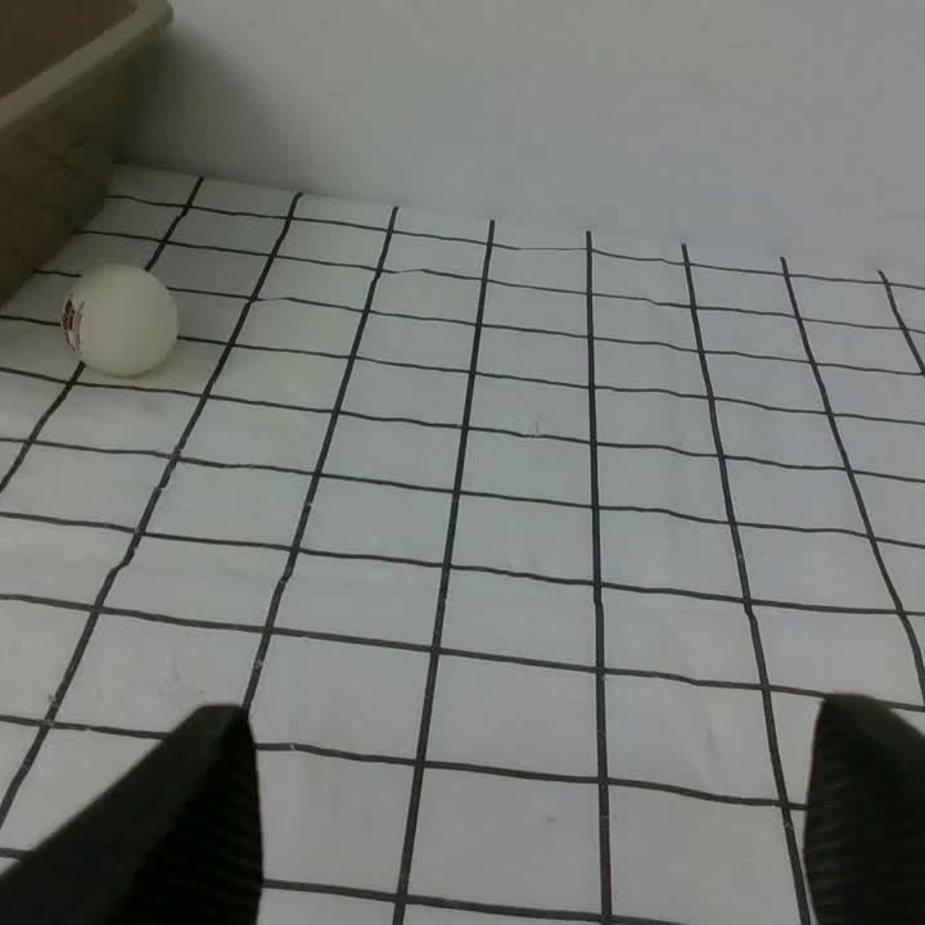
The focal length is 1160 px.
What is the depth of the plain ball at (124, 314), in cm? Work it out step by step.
Actual span ≈ 3.9 cm
Edges: (96, 370), (146, 271)
Span in the image = √((146 − 96)² + (370 − 271)²) = 111 px
Distance from the camera = focal length × actual span / span in the image = 1160 × 3.9 / 111 = 40.8 cm
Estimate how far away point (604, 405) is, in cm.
44.9
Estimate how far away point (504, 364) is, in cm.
46.7
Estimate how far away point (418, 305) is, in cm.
50.0
